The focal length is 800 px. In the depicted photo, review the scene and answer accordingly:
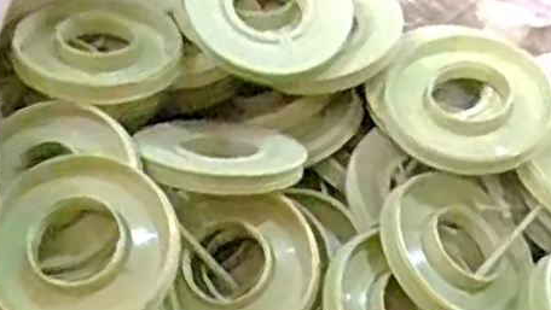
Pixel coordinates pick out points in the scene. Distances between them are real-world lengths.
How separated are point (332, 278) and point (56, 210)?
20.4 cm

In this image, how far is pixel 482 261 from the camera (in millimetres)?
626

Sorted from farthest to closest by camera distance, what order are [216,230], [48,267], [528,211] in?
[528,211] → [216,230] → [48,267]

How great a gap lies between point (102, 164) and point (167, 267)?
0.273ft

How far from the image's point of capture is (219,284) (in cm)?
60.0

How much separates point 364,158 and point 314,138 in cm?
4.8

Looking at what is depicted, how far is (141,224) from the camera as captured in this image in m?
0.54

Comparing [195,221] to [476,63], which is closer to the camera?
[195,221]

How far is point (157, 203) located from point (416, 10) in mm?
346

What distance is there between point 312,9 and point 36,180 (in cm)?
26.0

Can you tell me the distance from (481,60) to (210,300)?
0.30 metres

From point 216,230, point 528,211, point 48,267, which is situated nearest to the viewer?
point 48,267

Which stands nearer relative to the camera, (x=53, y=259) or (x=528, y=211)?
(x=53, y=259)

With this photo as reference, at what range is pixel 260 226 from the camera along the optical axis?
60.4cm

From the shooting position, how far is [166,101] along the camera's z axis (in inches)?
28.19

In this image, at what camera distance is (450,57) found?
0.69 metres

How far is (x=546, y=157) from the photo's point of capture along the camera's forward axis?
65.5 cm

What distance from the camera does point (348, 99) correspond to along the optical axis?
0.70m

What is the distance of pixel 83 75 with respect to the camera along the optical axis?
24.45 inches

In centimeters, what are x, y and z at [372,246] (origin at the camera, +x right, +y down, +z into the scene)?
(7.3, 7.0, 60.6)

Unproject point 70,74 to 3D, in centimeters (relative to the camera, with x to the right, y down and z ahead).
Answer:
(-15.9, -6.3, 61.8)

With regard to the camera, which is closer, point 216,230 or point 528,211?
point 216,230

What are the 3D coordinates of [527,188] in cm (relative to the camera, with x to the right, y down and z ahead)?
(19.6, 2.7, 63.9)
